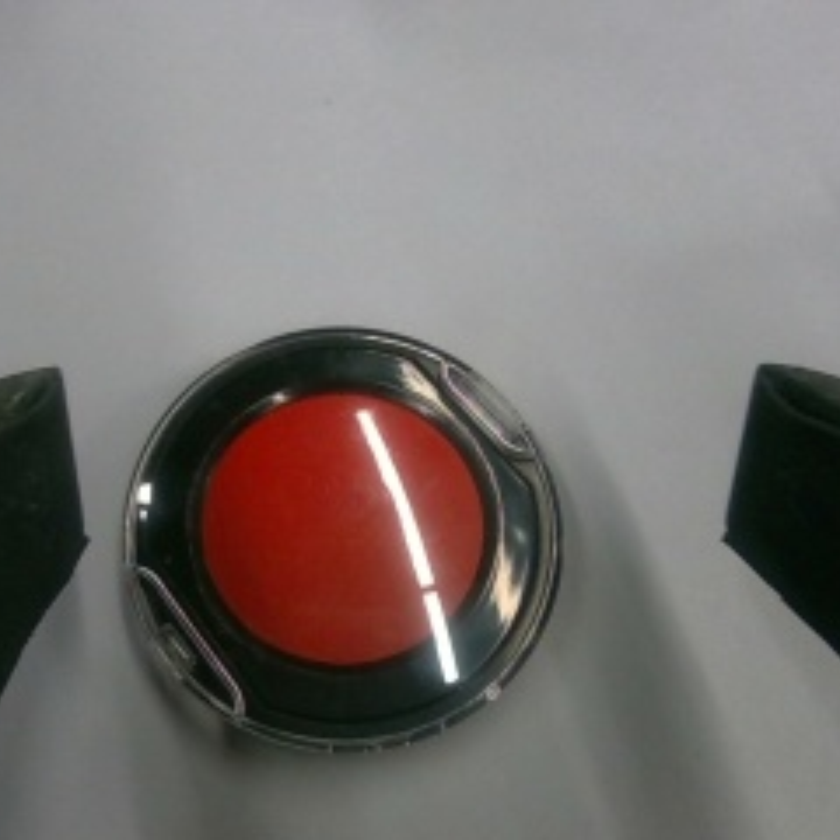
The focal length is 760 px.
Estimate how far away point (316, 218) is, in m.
0.14
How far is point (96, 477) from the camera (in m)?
0.12
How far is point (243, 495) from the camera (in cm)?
10.8
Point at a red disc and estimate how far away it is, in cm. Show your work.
Location: (341, 516)
Edges: (204, 528), (481, 528)
Size in pixels = 481 - 204 = 277 px
True size: about 3.9 cm
Distance = focal length * true size / size in pixels = 760 * 3.9 / 277 = 10.7 cm
